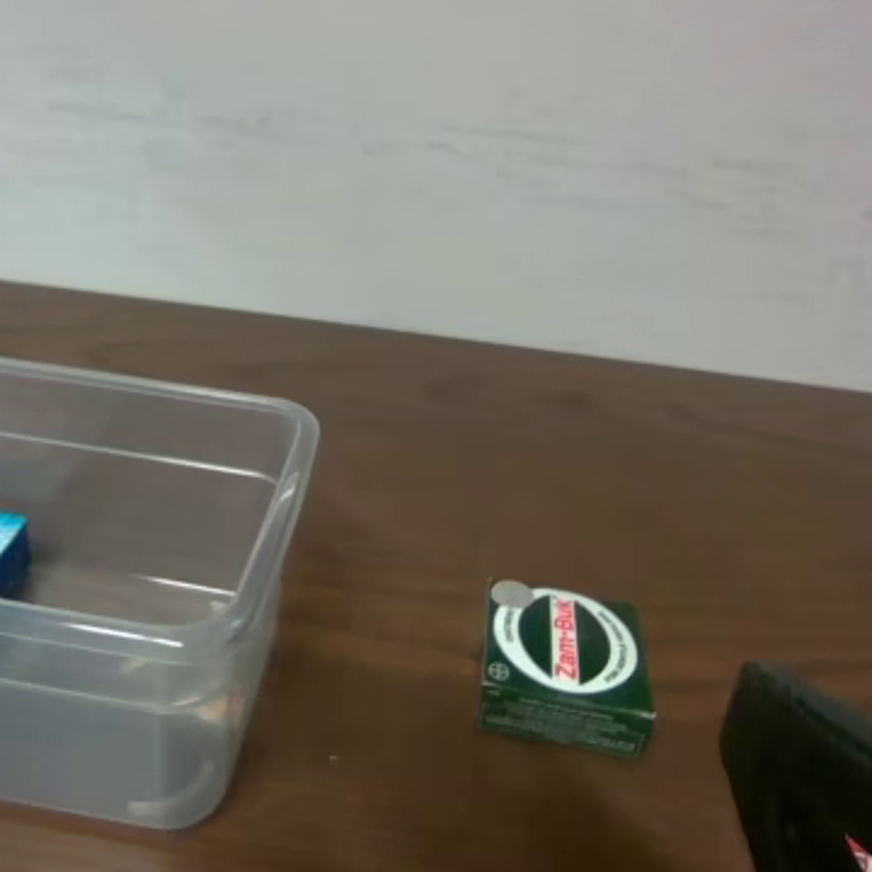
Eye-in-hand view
Prompt: Width across the green Zam-Buk box at (565, 667), please.
Response: 0.060 m

Prompt: Distance of the green Zam-Buk box at (565, 667) from the lens?
Response: 0.295 m

